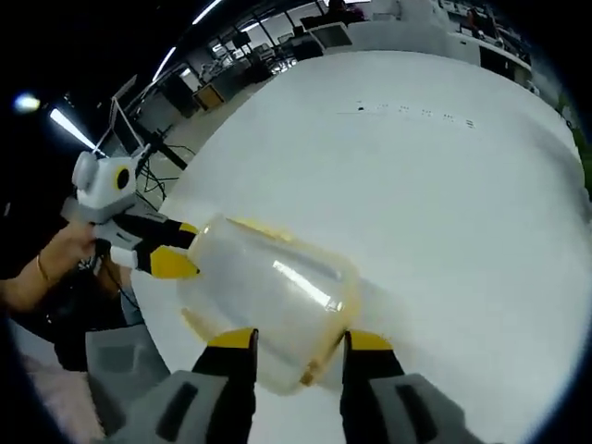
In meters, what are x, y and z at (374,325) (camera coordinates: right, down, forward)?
(0.073, 0.084, 0.162)

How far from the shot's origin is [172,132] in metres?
3.961

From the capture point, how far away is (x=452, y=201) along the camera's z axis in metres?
0.174

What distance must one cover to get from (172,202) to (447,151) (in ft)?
2.090

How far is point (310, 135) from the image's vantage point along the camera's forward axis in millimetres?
329

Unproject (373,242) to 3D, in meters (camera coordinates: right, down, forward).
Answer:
(0.081, 0.006, 0.199)

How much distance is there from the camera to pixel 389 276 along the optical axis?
0.176 metres

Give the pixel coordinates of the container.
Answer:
(268, 291)

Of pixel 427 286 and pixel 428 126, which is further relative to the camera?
pixel 428 126

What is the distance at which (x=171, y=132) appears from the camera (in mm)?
3949

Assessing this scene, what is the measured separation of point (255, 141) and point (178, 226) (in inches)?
11.18

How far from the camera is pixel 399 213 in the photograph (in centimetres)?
19.9

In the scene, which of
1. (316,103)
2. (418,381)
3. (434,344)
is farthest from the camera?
(316,103)

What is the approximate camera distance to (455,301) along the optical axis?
13.5 cm

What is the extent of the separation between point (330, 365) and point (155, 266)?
0.630 ft

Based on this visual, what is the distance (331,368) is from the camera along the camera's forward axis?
6.23 inches

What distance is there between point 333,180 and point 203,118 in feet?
15.707

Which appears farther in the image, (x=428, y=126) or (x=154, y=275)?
(x=428, y=126)
